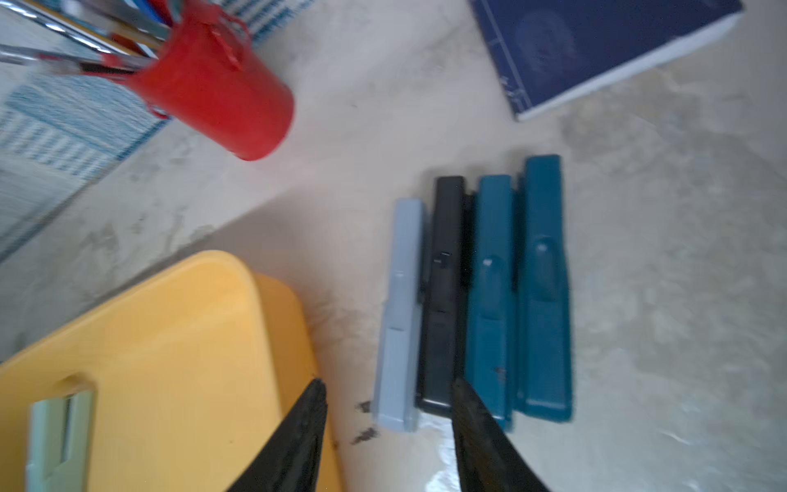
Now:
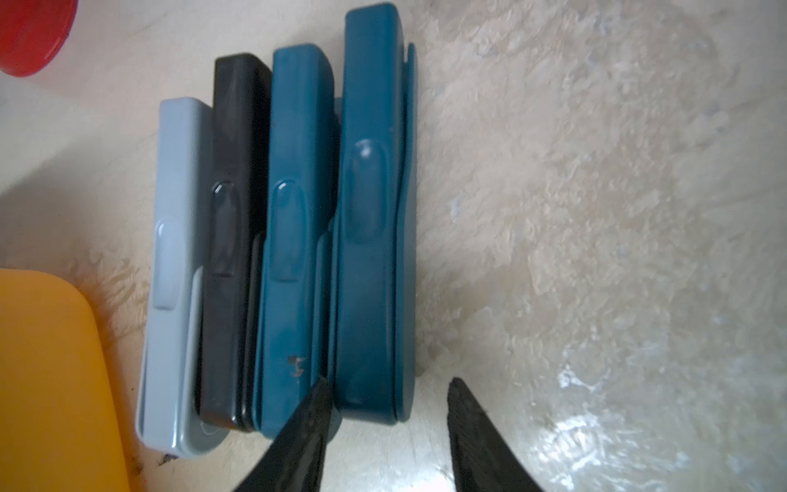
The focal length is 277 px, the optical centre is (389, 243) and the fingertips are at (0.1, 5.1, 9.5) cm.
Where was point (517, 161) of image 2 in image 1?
[637, 248]
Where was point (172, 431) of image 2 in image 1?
[401, 412]
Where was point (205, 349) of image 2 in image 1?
[428, 359]
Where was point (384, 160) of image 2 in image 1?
[558, 250]
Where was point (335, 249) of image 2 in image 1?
[522, 302]
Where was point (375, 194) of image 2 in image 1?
[553, 271]
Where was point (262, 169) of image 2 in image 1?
[467, 247]
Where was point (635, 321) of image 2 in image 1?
[742, 369]
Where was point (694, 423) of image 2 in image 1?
out of view
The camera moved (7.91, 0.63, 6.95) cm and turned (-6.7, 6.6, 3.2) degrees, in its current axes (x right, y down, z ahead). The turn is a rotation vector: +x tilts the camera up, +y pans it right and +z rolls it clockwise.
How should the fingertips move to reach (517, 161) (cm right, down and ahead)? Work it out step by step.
Match in image 1: (637, 248)
Lens distortion: small
With the camera's turn undone = (637, 248) rotated by (6.7, -6.6, -3.2) degrees = (585, 205)
Disparity in x = 585 - 517 = 68 px
Pixels from centre = 585 - 389 = 196 px
Depth = (focal length · move right - pixels from centre · move ahead) / disparity = (277 · 7.91 - 196 · 6.95) / 68 = (2191.07 - 1362.2) / 68 = 828.87 / 68 = 12.2 cm
Right of the camera ≈ 5.7 cm
Down from the camera ≈ -3.4 cm
Offset = (right, down, depth) - fingertips = (5.7, -3.4, 12.2) - (0.1, 5.1, 9.5) = (5.6, -8.5, 2.7) cm
Between the fingers? no
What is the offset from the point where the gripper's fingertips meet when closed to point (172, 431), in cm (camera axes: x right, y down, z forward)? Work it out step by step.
Match in image 1: (401, 412)
Lens distortion: small
With the camera's turn undone = (401, 412) rotated by (6.7, -6.6, -3.2) degrees = (377, 370)
Disparity in x = 377 - 172 = 205 px
Pixels from centre = 377 - 389 = -12 px
Depth = (focal length · move right - pixels from centre · move ahead) / disparity = (277 · 7.91 - (-12) · 6.95) / 205 = (2191.07 - (-83.4)) / 205 = 2274.47 / 205 = 11.1 cm
Right of the camera ≈ -8.7 cm
Down from the camera ≈ 7.0 cm
Offset = (right, down, depth) - fingertips = (-8.7, 7.0, 11.1) - (0.1, 5.1, 9.5) = (-8.8, 1.9, 1.6) cm
Between the fingers? no
